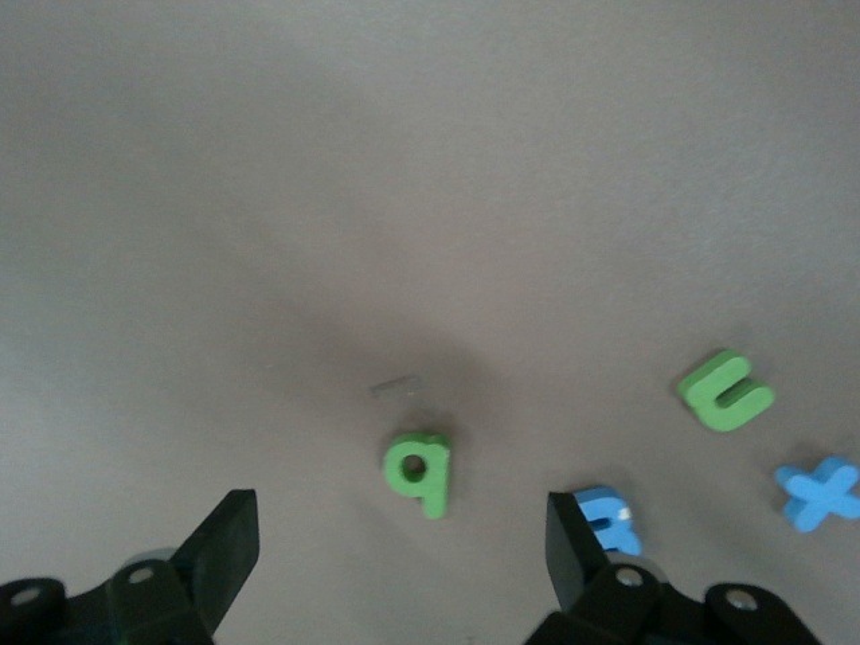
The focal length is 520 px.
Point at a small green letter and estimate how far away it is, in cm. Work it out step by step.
Location: (413, 483)
Edge pixels: (384, 473), (447, 476)
Size in the image = √((447 − 384)² + (476 − 473)²) = 63 px
Physical size ≈ 2.4 cm
Distance from the camera = focal length × physical size ÷ size in the image = 520 × 2.4 ÷ 63 = 19.8 cm
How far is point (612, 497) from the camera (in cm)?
19.5
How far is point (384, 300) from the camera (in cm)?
19.0
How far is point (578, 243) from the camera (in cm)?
18.0
